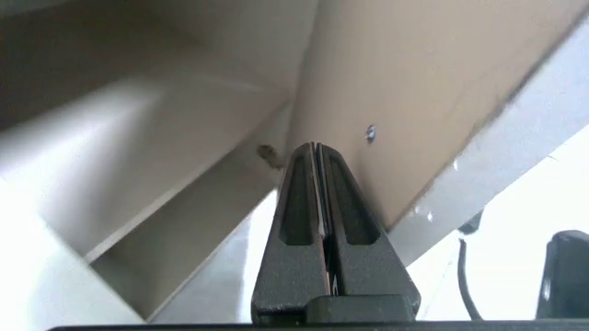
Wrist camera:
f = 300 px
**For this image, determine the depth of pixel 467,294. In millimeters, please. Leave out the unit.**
707

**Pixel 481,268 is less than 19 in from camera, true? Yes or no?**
No.

